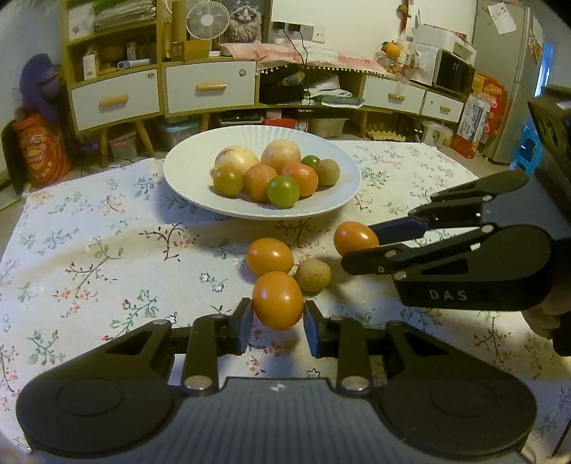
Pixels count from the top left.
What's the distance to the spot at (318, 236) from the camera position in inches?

10.0 inches.

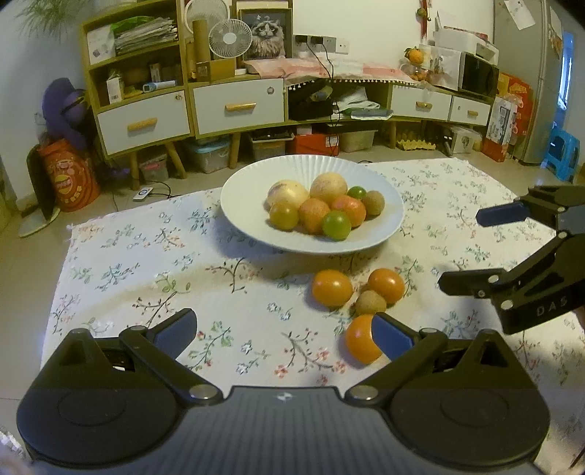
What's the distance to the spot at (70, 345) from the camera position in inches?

2.7 inches.

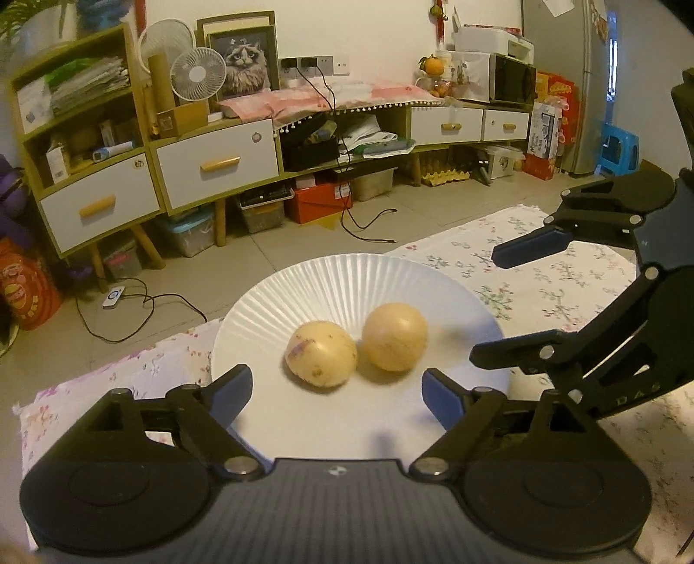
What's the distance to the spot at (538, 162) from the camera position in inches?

59.3 inches.

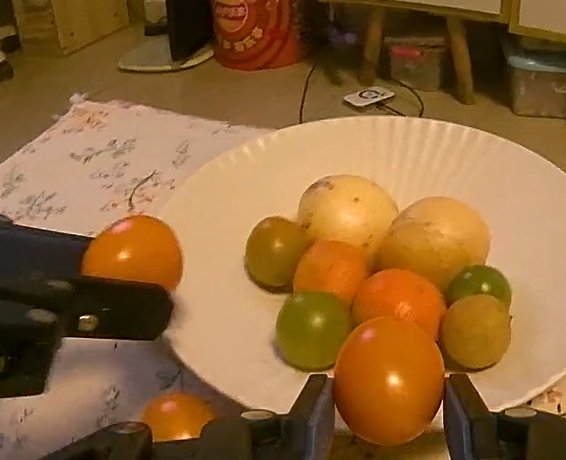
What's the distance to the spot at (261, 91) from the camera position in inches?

50.5 inches.

